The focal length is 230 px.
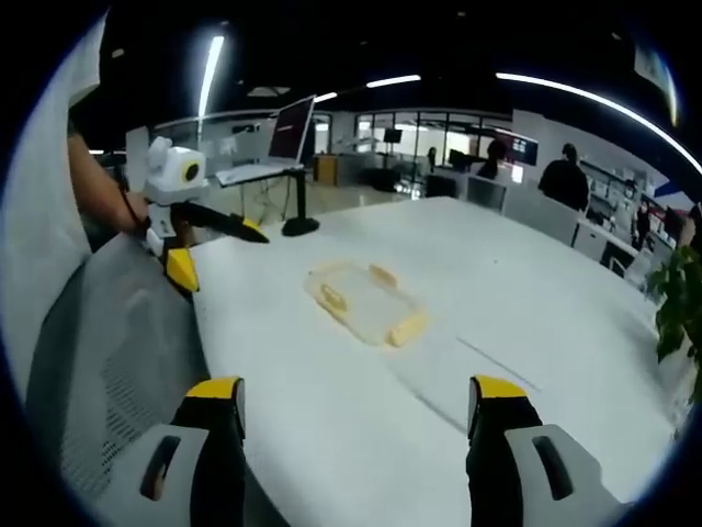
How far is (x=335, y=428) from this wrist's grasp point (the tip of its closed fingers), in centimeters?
10.7

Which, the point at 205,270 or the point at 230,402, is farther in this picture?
the point at 205,270

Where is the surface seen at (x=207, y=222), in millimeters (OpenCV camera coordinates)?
(-194, -63, 261)

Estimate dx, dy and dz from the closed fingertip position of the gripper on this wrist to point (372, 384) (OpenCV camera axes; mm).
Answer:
(8, 65, 94)

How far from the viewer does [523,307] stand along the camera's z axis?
33.2cm

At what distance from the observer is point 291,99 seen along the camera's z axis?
4372mm

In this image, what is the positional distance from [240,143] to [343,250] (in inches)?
221.34

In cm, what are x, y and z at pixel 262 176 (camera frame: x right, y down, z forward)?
(-26.5, -27.2, 60.1)

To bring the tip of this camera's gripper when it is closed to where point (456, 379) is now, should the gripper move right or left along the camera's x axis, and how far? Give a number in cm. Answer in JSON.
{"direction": "right", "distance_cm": 10.5}

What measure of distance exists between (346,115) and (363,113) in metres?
0.460

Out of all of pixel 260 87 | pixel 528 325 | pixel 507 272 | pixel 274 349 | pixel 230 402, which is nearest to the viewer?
pixel 230 402

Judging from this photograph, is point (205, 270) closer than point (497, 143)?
Yes

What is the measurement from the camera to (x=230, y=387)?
8.4 cm

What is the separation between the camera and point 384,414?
19.1 centimetres

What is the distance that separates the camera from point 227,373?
0.214 meters

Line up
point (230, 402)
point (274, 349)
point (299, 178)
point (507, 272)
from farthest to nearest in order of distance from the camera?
point (299, 178) → point (507, 272) → point (274, 349) → point (230, 402)

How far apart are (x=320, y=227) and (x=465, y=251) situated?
37.8 cm

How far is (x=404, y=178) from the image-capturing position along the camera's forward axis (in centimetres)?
496.4

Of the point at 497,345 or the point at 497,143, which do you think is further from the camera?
the point at 497,143

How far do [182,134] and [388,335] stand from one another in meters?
6.295

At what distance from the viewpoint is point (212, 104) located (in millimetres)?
3630

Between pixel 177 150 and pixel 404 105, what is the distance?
6.112 metres

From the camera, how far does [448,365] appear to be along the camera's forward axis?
0.794 ft

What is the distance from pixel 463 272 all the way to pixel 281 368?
37.4cm

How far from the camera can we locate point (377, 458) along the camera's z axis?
151 millimetres

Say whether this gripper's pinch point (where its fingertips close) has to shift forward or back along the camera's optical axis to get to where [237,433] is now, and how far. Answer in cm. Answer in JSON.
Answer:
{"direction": "back", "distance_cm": 6.6}

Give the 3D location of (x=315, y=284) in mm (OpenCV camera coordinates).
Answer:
(-62, 25, 375)
